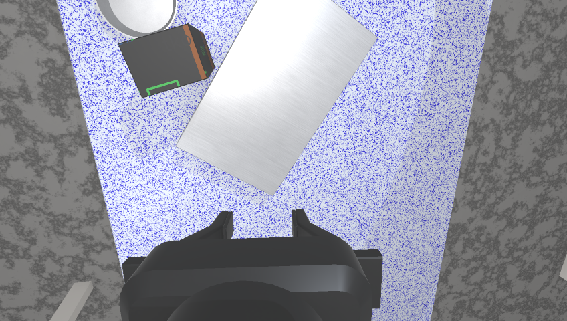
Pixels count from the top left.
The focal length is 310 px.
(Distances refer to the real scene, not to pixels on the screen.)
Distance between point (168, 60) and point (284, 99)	16.1cm
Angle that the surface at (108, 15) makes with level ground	74°
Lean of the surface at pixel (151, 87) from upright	90°
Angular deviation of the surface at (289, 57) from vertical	90°
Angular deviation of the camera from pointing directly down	22°
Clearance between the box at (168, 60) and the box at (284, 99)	0.4cm
